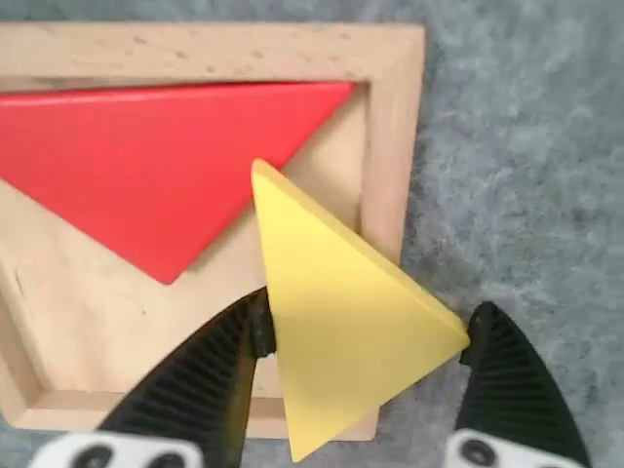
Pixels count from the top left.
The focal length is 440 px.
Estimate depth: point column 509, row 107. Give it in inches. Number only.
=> 4.2
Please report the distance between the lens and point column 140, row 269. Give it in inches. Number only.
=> 4.9
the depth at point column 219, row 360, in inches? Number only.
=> 3.8
